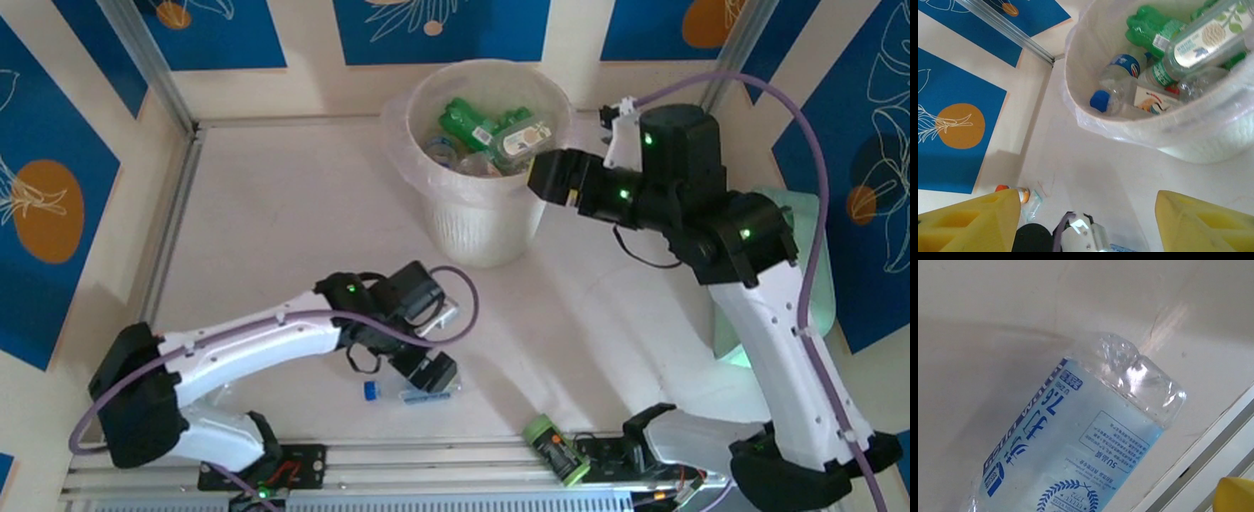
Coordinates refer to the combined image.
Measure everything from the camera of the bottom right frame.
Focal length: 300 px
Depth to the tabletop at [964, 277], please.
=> Close to 157 millimetres.
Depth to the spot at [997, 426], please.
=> Close to 176 millimetres.
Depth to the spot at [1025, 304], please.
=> Close to 168 millimetres.
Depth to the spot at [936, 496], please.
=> Close to 174 millimetres.
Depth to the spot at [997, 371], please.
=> Close to 170 millimetres.
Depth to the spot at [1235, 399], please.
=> Close to 218 millimetres.
